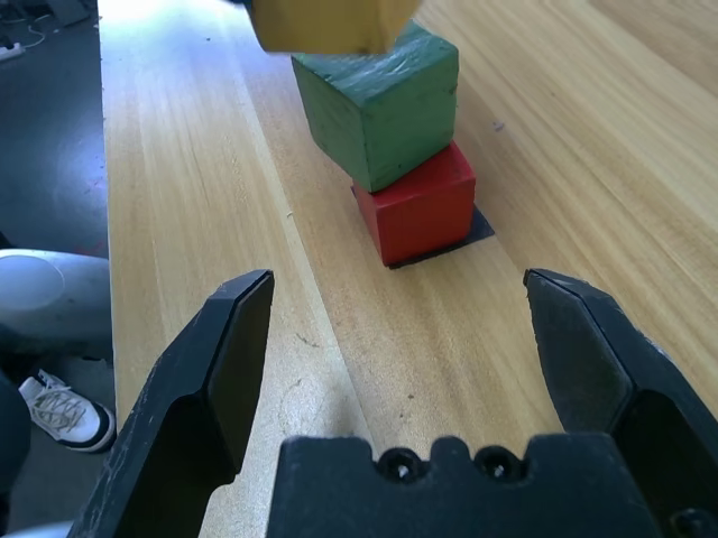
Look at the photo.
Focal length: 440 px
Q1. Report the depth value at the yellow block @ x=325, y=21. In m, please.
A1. About 0.111 m from the camera.

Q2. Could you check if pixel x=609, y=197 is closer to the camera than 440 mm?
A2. Yes.

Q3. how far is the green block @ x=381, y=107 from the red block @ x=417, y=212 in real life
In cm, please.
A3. About 4.6 cm.

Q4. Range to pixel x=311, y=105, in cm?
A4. Approximately 15.7 cm.

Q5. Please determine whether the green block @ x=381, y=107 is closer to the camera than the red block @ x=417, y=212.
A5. Yes.

